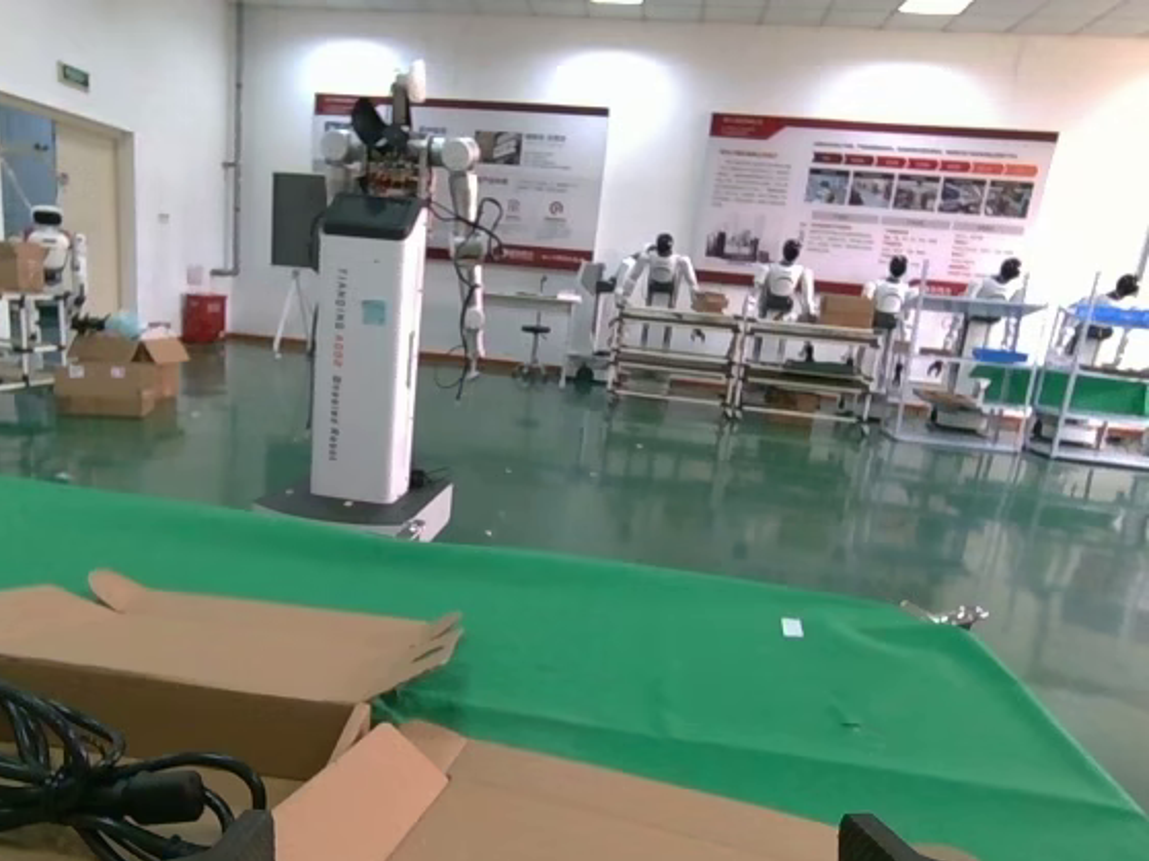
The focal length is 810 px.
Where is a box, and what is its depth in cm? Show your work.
Location: (1, 266)
Endpoints: (3, 290), (6, 241)
Span in the image = sqrt((6 - 3)^2 + (290 - 241)^2) = 49 px
Physical span ≈ 28.3 cm
Distance = focal length * physical span / span in the image = 810 * 28.3 / 49 = 467.8 cm
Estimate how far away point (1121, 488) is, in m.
4.753
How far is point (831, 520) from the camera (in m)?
3.797
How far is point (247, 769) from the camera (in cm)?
39.5
